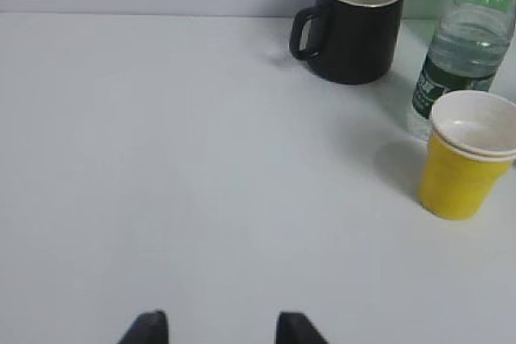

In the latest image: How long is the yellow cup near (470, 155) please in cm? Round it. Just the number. 10
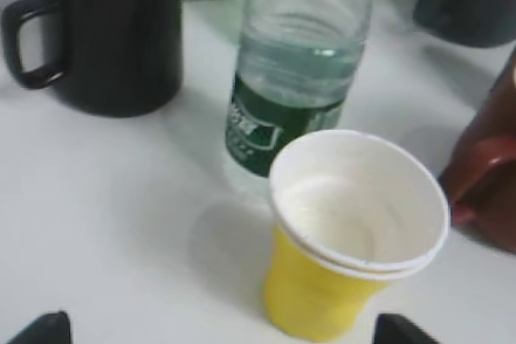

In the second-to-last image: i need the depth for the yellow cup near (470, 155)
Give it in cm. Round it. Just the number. 42
